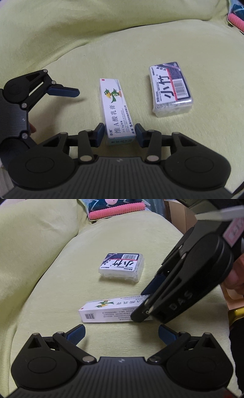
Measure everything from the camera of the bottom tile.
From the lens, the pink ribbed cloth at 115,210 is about 29.4 in away.
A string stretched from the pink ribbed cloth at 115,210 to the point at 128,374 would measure 40.9 in.
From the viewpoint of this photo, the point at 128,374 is 1.8 in away.
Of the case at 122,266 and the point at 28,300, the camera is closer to the case at 122,266.
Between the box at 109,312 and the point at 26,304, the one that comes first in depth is the box at 109,312.
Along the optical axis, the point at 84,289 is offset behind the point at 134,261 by 1.7 in.
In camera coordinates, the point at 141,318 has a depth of 5.8 in.
